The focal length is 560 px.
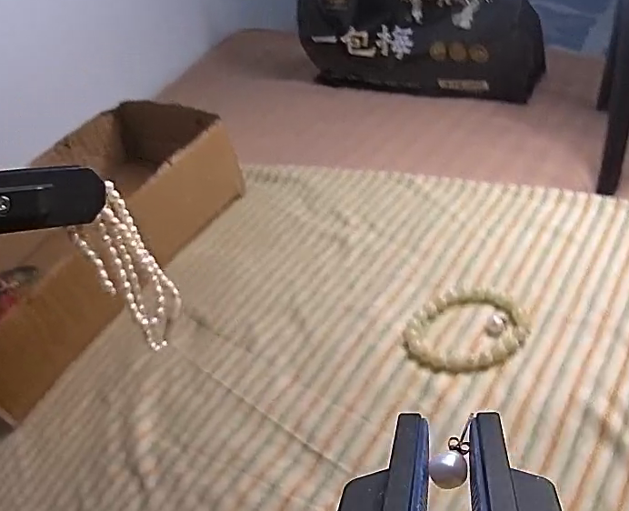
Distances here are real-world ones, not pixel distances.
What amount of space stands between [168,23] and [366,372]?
570 mm

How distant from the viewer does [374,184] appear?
1.295 ft

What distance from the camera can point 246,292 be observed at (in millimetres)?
341

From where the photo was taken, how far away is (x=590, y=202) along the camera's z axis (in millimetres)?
319

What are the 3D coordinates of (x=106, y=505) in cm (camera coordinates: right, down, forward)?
(-11.2, 12.1, 25.1)

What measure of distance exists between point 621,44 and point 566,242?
0.140 m

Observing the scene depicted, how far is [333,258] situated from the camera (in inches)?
13.56

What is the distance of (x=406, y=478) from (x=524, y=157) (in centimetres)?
34.3

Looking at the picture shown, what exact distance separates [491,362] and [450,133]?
23.6 centimetres

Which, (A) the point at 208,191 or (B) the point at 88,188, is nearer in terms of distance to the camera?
(B) the point at 88,188

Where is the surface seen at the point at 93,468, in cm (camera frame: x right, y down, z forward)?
(-12.5, 11.0, 27.1)

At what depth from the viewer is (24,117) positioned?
551 millimetres

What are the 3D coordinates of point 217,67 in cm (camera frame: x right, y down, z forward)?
(-13.0, -23.4, 67.6)

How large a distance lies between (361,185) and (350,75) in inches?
7.54

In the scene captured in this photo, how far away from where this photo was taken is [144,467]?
0.860 ft

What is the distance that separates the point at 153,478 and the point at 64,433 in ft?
0.259

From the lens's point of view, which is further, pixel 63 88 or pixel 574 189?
pixel 63 88

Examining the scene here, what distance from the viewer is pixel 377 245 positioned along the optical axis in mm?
343

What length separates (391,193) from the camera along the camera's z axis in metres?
0.381

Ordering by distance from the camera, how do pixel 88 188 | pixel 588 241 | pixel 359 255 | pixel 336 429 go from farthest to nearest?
pixel 359 255, pixel 588 241, pixel 336 429, pixel 88 188

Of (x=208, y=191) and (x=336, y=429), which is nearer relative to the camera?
(x=336, y=429)

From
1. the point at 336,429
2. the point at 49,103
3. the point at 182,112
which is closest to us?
the point at 336,429

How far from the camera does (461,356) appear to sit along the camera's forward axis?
262mm
